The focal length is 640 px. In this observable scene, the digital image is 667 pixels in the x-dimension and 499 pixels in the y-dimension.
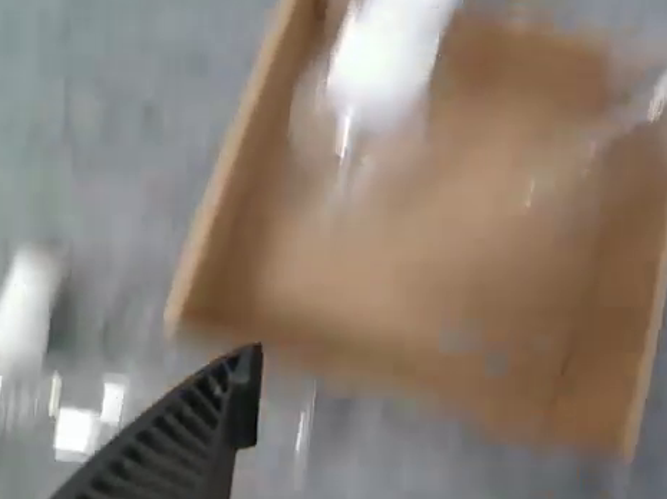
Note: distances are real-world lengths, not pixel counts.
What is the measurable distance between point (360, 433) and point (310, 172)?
125mm

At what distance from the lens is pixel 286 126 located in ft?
1.05

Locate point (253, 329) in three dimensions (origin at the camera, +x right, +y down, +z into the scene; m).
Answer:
(-0.036, 0.036, 0.293)

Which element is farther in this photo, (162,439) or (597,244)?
(597,244)

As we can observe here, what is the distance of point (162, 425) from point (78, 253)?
202mm

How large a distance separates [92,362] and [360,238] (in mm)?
131

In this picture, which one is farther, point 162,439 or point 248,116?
point 248,116

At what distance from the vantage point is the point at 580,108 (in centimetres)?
33.4

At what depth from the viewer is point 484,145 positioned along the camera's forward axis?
32.9 centimetres

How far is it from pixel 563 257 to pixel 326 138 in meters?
0.13

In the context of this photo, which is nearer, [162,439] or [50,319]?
[162,439]

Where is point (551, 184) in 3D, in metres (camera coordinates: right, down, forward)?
(0.109, -0.033, 0.323)

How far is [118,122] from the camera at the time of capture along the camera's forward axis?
31.0 cm

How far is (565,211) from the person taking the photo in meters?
0.32

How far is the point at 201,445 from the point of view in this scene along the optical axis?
10.3 cm

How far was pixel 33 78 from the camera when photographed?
31.3 centimetres

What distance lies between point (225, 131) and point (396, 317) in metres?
0.12

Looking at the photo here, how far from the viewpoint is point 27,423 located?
26.6 centimetres

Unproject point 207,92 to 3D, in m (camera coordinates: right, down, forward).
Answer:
(-0.062, -0.077, 0.318)

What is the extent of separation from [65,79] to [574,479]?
297 millimetres

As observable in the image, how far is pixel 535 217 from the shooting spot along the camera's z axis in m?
0.32
